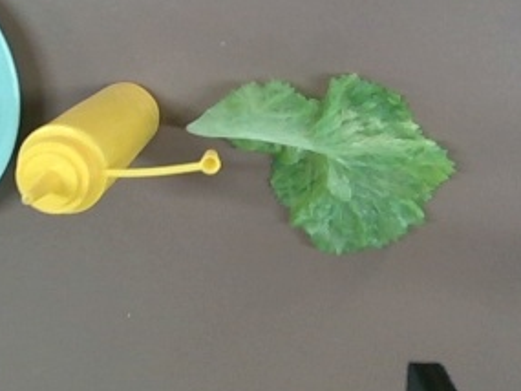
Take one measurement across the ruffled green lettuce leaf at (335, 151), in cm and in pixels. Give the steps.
Actual size ≈ 14.4 cm
Edge pixels: (260, 82), (417, 225)
Apparent size = √((417 − 260)² + (225 − 82)²) = 212 px
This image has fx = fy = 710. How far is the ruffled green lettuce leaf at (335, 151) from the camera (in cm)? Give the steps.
Depth = focal length × actual size / apparent size = 710 × 14.4 / 212 = 48.2 cm
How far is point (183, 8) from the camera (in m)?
0.476
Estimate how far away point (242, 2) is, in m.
0.471
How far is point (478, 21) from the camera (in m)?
0.458
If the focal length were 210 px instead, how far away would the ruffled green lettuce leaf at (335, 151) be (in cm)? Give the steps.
Depth = focal length × actual size / apparent size = 210 × 14.4 / 212 = 14.3 cm
